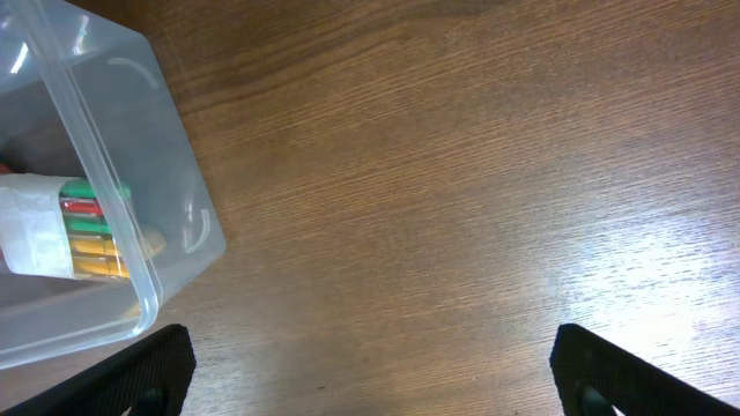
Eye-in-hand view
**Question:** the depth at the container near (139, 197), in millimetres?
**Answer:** Roughly 197 millimetres.

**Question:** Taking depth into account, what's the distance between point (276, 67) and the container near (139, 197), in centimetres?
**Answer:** Roughly 11.8 centimetres.

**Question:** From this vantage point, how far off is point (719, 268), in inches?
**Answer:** Roughly 9.3 inches.

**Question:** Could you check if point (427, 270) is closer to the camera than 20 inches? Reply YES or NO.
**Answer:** YES.

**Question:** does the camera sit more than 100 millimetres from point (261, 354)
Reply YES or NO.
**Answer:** YES.

